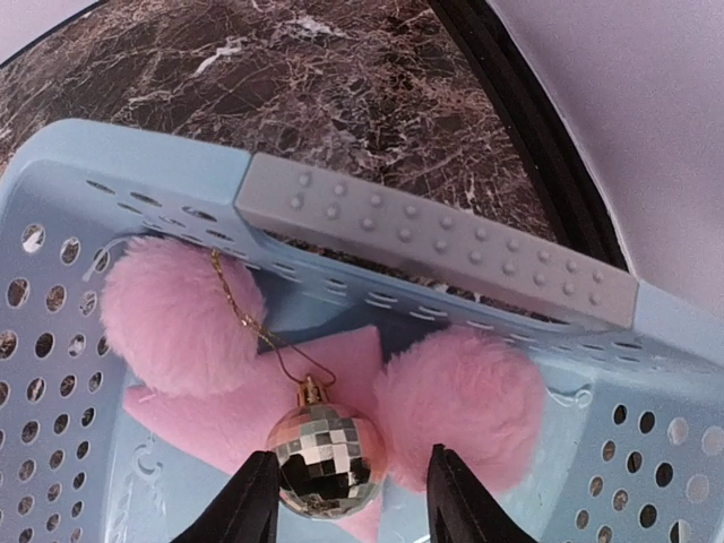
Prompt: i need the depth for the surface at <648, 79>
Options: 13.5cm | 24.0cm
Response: 13.5cm

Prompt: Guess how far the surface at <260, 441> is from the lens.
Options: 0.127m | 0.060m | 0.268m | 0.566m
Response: 0.127m

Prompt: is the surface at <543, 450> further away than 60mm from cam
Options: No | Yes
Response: Yes

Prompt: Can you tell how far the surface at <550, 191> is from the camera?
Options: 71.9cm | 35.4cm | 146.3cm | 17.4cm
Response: 17.4cm

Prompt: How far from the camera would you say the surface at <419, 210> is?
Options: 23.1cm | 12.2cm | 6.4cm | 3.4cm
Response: 6.4cm

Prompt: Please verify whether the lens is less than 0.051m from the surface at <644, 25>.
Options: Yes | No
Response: No

